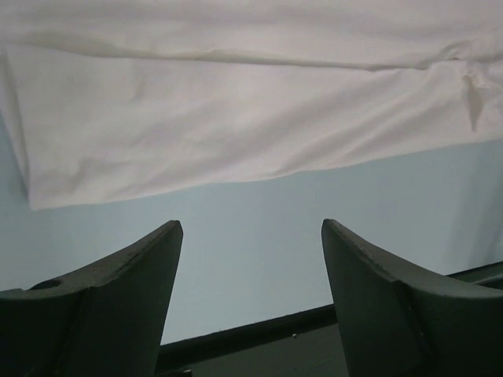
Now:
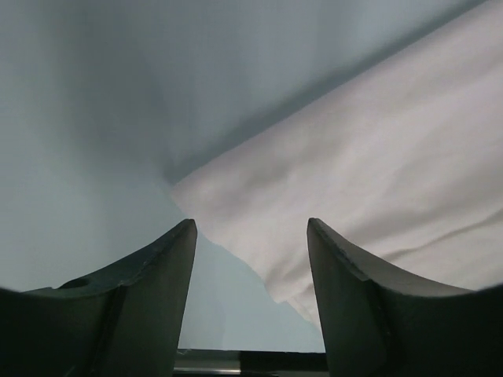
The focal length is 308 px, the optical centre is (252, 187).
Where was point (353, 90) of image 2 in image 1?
[157, 91]
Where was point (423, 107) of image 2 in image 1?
[205, 96]
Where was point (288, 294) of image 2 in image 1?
hidden
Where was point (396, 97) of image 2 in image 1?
[186, 92]
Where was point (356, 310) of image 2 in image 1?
on the gripper
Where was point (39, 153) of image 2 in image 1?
out of view
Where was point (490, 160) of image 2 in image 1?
[262, 127]
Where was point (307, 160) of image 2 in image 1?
[143, 143]
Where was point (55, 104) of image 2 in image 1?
out of view
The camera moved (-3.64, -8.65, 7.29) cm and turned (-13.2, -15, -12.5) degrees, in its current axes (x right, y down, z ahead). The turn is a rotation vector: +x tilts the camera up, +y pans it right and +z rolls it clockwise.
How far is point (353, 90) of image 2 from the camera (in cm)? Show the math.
In image 1: (157, 91)
Lens distortion: small
With the camera's turn undone = (157, 91) rotated by (13.2, 15, 12.5) degrees = (267, 0)
Parallax in y = 0 - 90 = -90 px
Pixels from centre = 0 - 187 = -187 px
Depth = (focal length * move down - pixels from centre * move ahead) / parallax = (308 * (-8.65) - (-187) * 7.29) / (-90) = (-2664.2 - (-1363.23)) / (-90) = -1300.97 / (-90) = 14.5 cm
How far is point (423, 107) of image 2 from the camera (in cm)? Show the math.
In image 1: (205, 96)
Lens distortion: small
With the camera's turn undone = (205, 96) rotated by (13.2, 15, 12.5) degrees = (317, 11)
Parallax in x = 317 - 423 = -106 px
Pixels from centre = 317 - 252 = 65 px
Depth = (focal length * move right - pixels from centre * move ahead) / parallax = (308 * (-3.64) - 65 * 7.29) / (-106) = (-1121.12 - 473.85) / (-106) = -1594.97 / (-106) = 15.0 cm
